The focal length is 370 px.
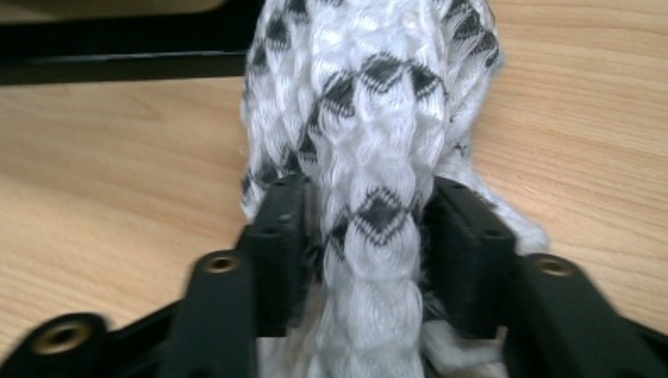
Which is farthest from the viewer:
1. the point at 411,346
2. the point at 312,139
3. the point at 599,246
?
the point at 599,246

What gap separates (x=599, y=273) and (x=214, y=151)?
0.140 meters

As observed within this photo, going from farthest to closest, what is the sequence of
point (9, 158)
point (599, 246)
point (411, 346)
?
point (9, 158), point (599, 246), point (411, 346)

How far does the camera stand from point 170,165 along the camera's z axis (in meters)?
0.144

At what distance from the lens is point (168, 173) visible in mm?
143

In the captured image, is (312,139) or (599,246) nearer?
(312,139)

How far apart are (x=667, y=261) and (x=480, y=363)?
0.078 meters

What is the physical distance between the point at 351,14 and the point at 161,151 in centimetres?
9.8

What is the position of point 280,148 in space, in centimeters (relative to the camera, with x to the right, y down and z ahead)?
(-1.5, -1.2, 10.5)

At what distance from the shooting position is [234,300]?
60 millimetres

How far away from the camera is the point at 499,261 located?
0.238ft

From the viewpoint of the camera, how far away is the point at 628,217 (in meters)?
0.121

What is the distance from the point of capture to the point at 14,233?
13.6 centimetres

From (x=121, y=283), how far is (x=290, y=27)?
99 mm

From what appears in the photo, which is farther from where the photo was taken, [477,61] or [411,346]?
[477,61]

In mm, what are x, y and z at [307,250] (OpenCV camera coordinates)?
(-6, 15, 88)

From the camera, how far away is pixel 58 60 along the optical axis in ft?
0.564

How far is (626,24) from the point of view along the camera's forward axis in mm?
165

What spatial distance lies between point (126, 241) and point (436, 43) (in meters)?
0.120

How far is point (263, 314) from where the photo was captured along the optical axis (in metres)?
0.076

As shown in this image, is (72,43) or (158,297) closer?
(158,297)

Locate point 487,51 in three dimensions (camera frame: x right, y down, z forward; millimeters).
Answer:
(43, -38, 103)

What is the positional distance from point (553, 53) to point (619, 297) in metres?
0.105
